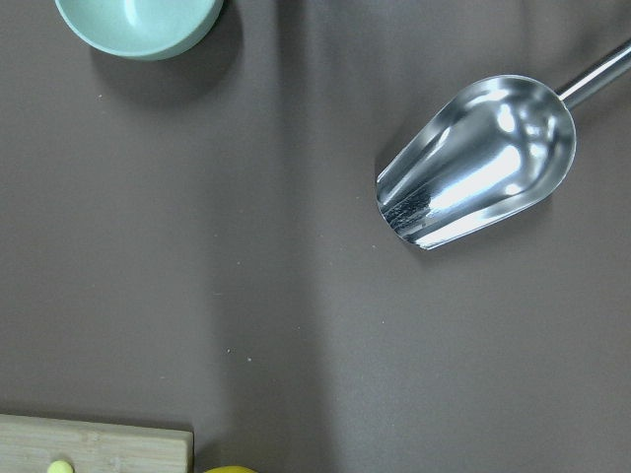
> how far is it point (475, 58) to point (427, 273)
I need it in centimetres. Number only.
17.7
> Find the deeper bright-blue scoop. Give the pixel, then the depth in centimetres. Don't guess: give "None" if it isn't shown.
None
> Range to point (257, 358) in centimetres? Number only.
39.0
